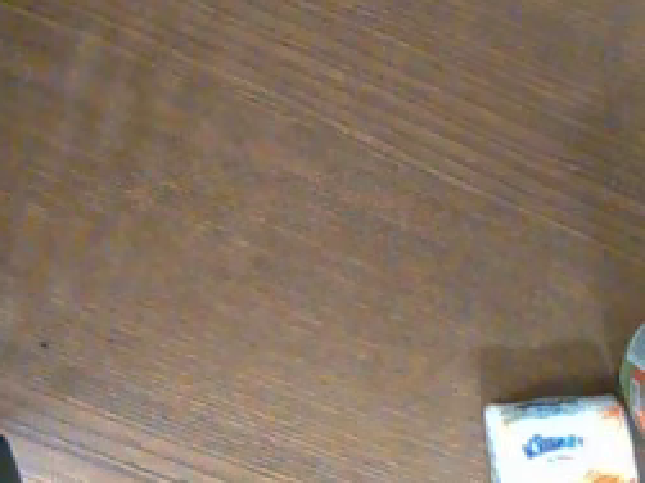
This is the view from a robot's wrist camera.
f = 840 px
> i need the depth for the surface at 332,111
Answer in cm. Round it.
35 cm
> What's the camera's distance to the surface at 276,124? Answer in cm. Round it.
35 cm
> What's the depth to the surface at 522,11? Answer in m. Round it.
0.34 m
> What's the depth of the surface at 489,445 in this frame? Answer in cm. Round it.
35 cm
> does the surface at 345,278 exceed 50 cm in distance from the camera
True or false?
false
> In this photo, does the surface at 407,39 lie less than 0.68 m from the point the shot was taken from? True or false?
true
